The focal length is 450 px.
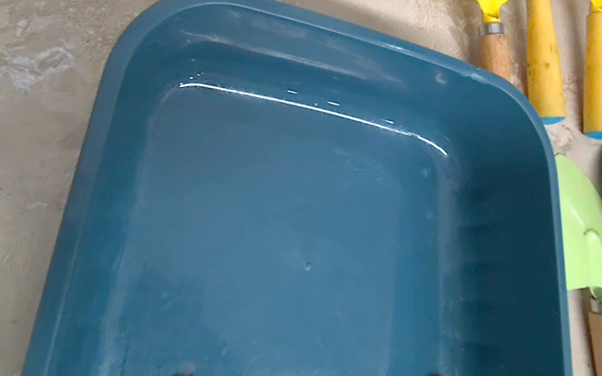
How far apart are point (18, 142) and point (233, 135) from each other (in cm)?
10.1

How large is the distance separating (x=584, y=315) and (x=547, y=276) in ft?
0.441

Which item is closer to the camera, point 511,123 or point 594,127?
point 511,123

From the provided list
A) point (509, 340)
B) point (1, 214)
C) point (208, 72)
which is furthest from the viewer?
point (509, 340)

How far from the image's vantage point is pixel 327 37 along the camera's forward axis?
0.704 feet

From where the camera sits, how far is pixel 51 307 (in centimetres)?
16.0

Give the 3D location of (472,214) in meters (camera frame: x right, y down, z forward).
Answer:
(0.113, 0.014, 0.301)

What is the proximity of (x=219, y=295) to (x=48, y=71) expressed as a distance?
0.135 meters

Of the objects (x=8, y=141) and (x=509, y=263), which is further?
(x=509, y=263)

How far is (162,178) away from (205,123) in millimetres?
35

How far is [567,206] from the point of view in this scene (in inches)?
13.54

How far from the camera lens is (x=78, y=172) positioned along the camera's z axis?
0.162 meters

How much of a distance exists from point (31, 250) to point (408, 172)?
0.208 meters

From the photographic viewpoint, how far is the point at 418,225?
292 mm

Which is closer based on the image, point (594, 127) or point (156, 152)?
point (156, 152)

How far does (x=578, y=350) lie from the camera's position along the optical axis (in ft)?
1.141

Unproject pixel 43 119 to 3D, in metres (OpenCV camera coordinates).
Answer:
(-0.123, -0.032, 0.218)

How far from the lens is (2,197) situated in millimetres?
212

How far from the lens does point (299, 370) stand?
0.854 feet

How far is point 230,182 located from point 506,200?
17.0 centimetres

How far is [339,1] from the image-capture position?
279mm

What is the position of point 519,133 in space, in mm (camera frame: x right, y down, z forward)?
(131, -31, 263)

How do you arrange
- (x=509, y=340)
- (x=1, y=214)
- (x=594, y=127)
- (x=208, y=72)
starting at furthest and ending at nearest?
(x=594, y=127) → (x=509, y=340) → (x=208, y=72) → (x=1, y=214)
